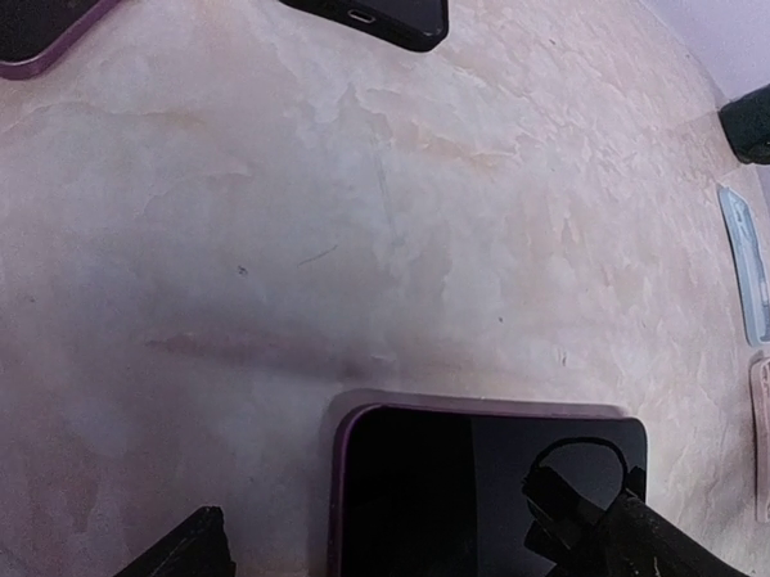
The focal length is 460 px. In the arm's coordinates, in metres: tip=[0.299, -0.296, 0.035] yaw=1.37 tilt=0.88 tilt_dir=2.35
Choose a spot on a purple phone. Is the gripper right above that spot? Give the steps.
Purple phone: pixel (446, 485)
Spot straight below the gripper: (372, 517)
Gap right in the picture ≈ 0.025 m
Gap up in the picture ≈ 0.006 m
Picture right, in the arm's axes = (cos(yaw), sin(yaw)) = (cos(1.37), sin(1.37)) = (0.199, 0.980)
Picture up, in the arm's axes = (-sin(yaw), cos(yaw)) = (-0.980, 0.199)
Move = gap right × picture right + gap up × picture up = 0.025 × (0.199, 0.980) + 0.006 × (-0.980, 0.199) = (-0.001, 0.026) m
New position = tip + move = (0.299, -0.296) + (-0.001, 0.026) = (0.298, -0.270) m
Distance to move = √((-0.001)² + 0.026²) = 0.026 m
Lined up (within 0.02 m)? 0.026 ≥ 0.02, so no
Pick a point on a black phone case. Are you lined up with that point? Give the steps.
Black phone case: pixel (387, 28)
Spot straight below the gripper: (372, 517)
Gap right in the picture ≈ 0.004 m
Gap up in the picture ≈ 0.167 m
Picture right, in the arm's axes = (cos(yaw), sin(yaw)) = (cos(1.37), sin(1.37)) = (0.199, 0.980)
Picture up, in the arm's axes = (-sin(yaw), cos(yaw)) = (-0.980, 0.199)
Move = gap right × picture right + gap up × picture up = 0.004 × (0.199, 0.980) + 0.167 × (-0.980, 0.199) = (-0.163, 0.037) m
New position = tip + move = (0.299, -0.296) + (-0.163, 0.037) = (0.136, -0.259) m
Distance to move = √((-0.163)² + 0.037²) = 0.167 m
Lined up (within 0.02 m)? 0.167 ≥ 0.02, so no
